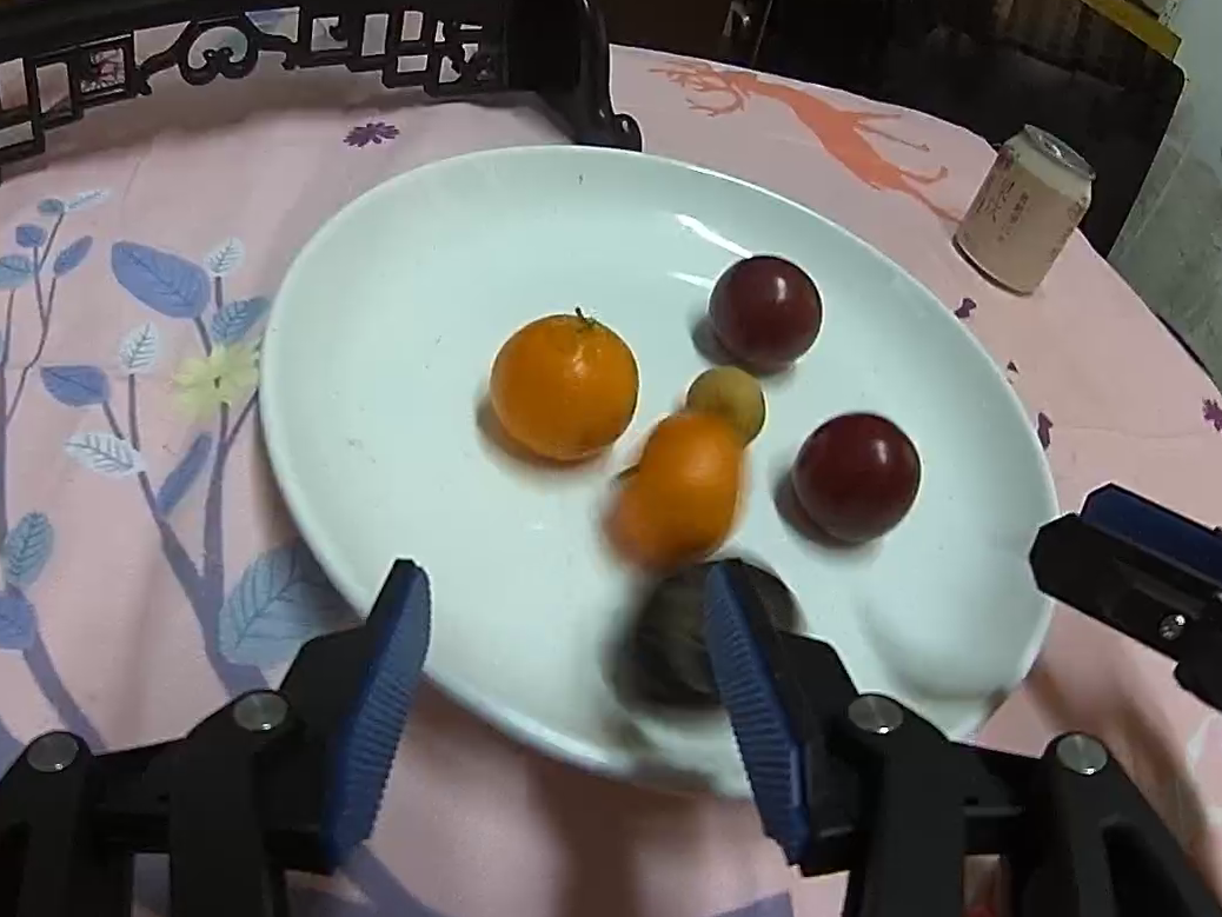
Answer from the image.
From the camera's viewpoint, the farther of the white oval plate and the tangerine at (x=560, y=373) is the white oval plate.
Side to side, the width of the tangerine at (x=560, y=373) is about 40 millimeters.
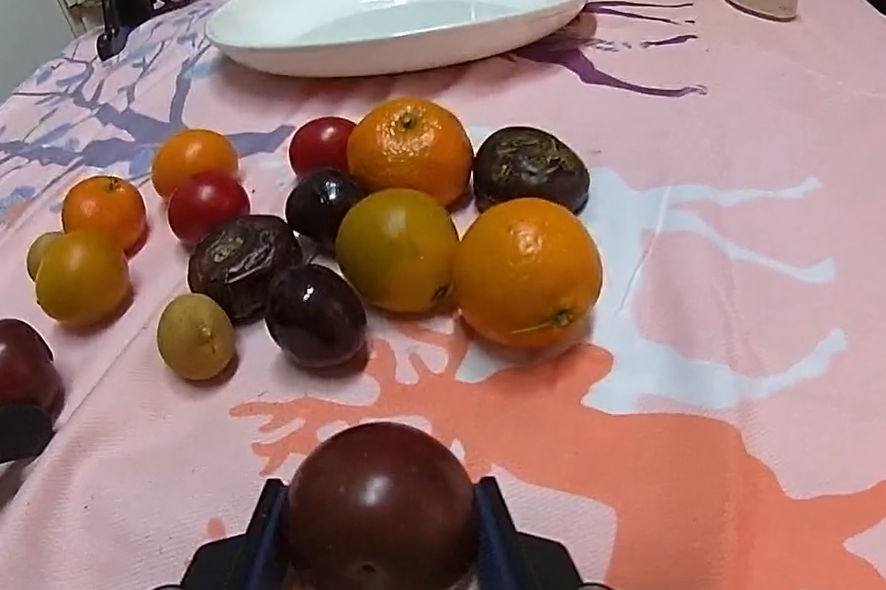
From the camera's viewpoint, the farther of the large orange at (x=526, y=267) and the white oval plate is the white oval plate.
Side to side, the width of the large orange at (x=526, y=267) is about 39 millimeters.
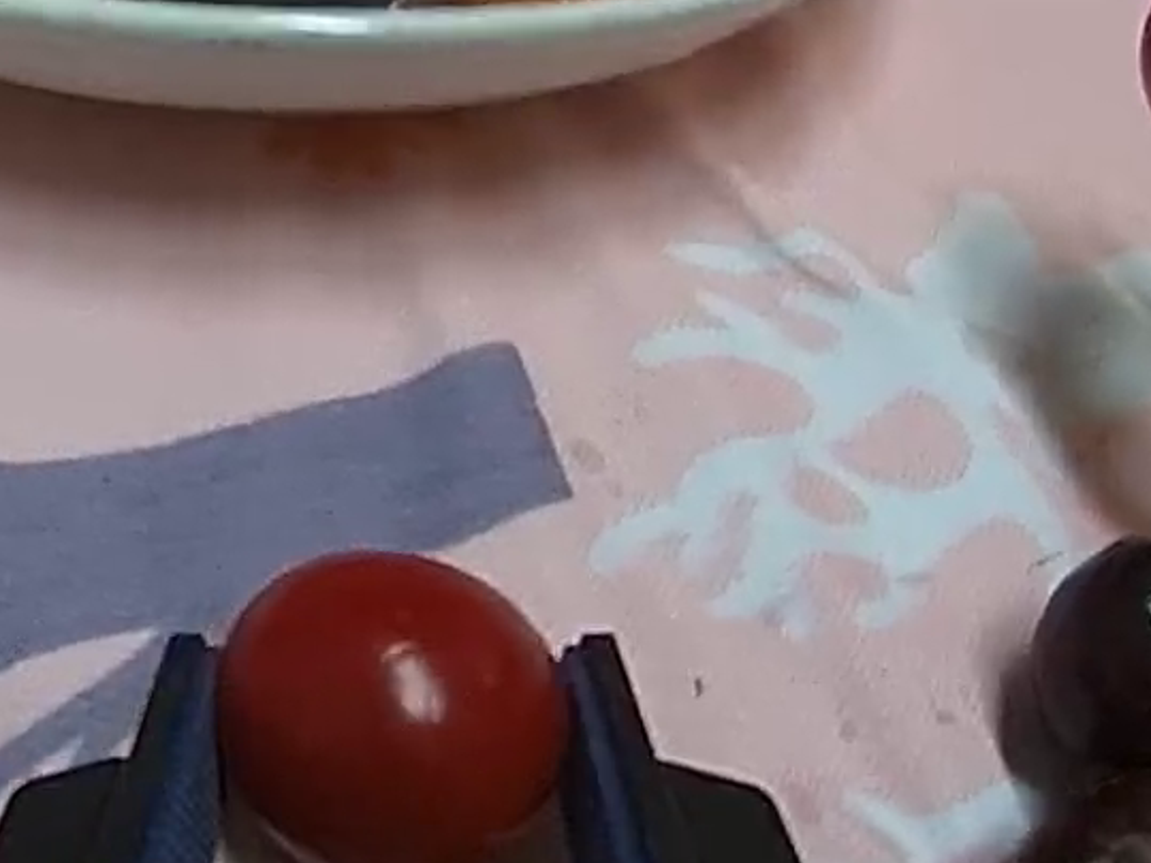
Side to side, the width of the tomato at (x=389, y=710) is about 31 millimeters.
